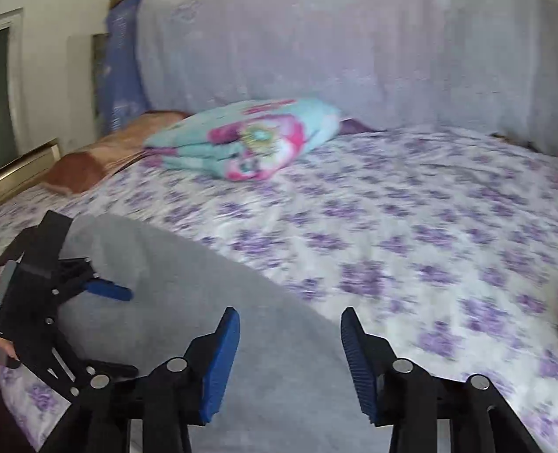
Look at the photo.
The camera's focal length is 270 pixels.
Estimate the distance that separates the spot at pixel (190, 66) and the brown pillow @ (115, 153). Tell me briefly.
Around 490 mm, point to point.

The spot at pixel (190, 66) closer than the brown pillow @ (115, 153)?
no

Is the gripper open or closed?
The gripper is open, with a gap between its two fingers.

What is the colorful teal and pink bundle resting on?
It is resting on the bed with the purple floral pattern.

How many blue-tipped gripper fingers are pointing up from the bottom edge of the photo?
There are two blue-tipped fingers pointing up from the bottom edge.

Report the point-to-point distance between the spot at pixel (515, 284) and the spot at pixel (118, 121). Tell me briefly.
Roughly 1763 mm.

